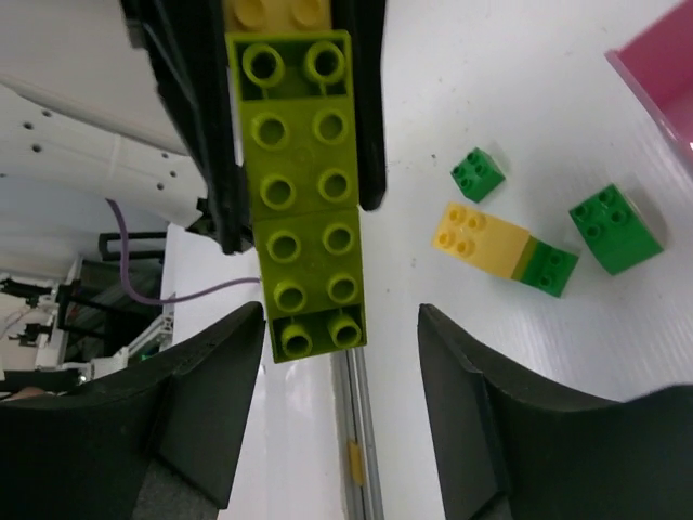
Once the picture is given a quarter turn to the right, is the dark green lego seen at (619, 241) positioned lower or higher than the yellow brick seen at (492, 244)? lower
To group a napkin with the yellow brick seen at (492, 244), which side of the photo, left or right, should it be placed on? right
